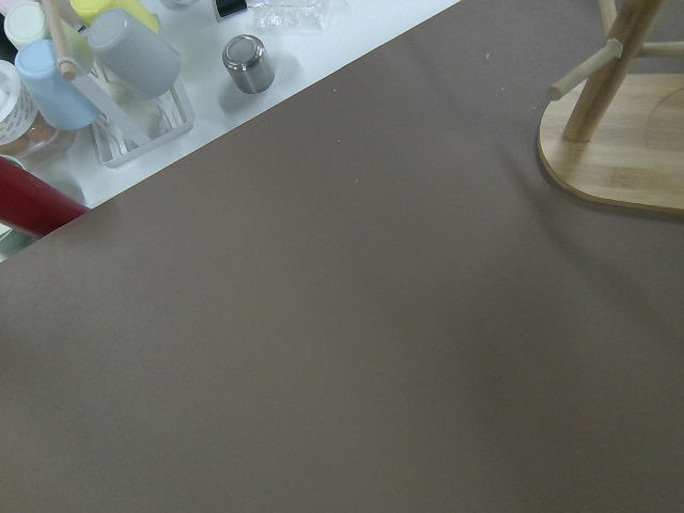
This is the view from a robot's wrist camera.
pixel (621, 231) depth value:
17.3 inches
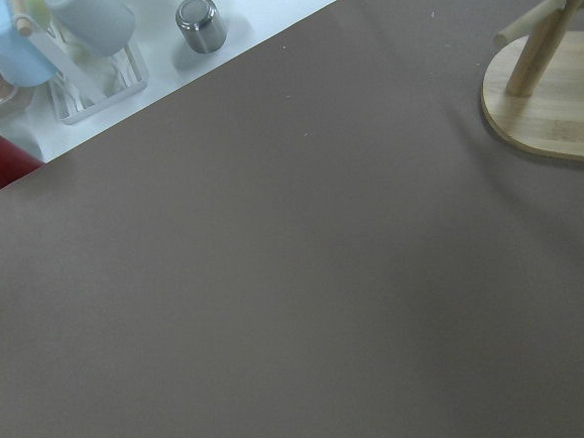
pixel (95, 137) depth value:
20.8 inches
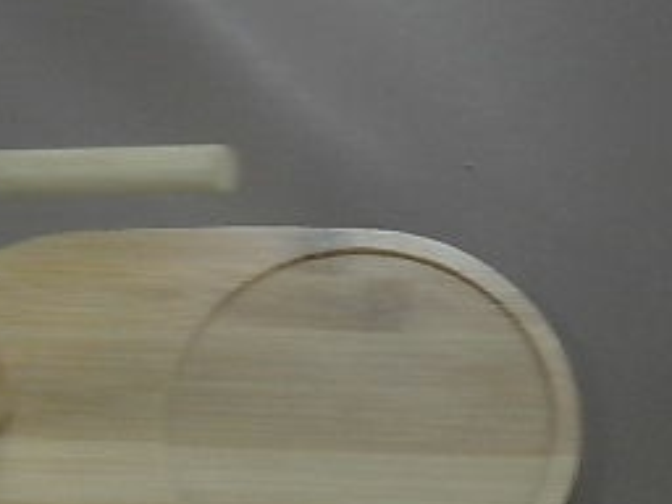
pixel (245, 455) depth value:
14.4 inches
